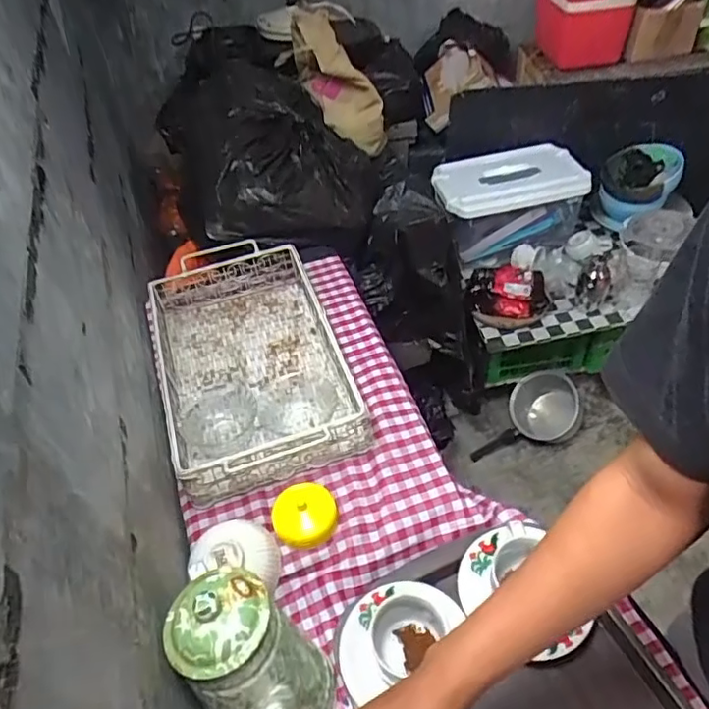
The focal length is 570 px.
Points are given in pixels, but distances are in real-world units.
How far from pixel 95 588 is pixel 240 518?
0.332 metres

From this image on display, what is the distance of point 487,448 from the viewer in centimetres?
168.8

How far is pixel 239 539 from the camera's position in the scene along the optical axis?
2.231 feet

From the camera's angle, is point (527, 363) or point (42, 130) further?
point (527, 363)

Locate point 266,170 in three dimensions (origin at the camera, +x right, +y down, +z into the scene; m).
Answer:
(-0.160, -0.335, 1.046)

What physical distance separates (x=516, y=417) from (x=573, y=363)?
0.230 meters

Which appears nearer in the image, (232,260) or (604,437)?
(232,260)

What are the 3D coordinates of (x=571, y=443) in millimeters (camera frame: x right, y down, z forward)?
(630, 258, 1670)

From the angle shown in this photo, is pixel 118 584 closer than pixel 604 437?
Yes

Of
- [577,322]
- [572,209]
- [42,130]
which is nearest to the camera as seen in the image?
[42,130]

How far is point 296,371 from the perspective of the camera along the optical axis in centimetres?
90.0

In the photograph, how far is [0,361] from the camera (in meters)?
0.368

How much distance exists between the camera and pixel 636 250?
4.807 feet

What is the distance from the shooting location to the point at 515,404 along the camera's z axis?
5.589ft

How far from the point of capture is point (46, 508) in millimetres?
371

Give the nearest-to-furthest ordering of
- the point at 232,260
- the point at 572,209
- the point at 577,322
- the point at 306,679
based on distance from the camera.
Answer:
the point at 306,679
the point at 232,260
the point at 577,322
the point at 572,209

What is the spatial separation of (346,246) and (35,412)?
853 millimetres

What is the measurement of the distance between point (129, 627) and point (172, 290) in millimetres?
669

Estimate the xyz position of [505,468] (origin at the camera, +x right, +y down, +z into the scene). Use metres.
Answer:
(0.436, 0.331, 1.662)

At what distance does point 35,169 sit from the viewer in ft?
1.958

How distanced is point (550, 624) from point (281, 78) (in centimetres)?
120.3

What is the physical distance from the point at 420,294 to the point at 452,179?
45.6cm

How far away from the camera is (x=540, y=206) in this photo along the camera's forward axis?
154.8cm
